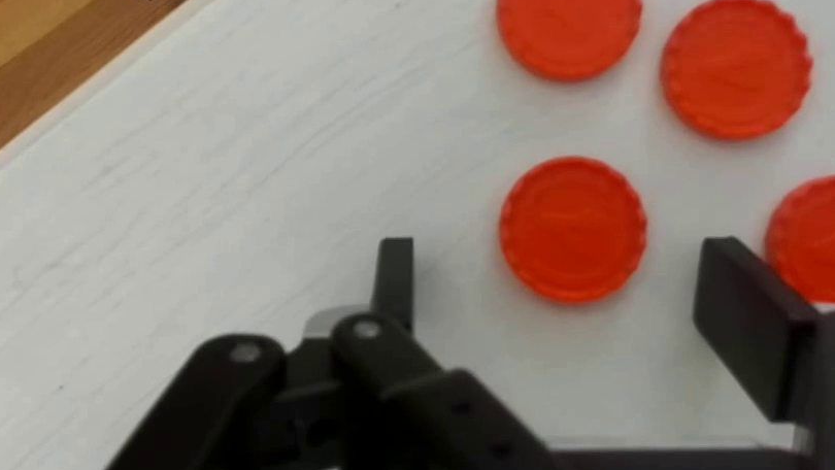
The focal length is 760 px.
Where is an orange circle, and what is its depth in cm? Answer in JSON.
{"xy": [567, 1], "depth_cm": 16.5}
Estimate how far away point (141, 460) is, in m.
0.092
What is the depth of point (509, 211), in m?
0.164
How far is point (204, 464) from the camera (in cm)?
9.1
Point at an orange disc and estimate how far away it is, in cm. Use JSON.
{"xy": [571, 210], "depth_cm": 16.4}
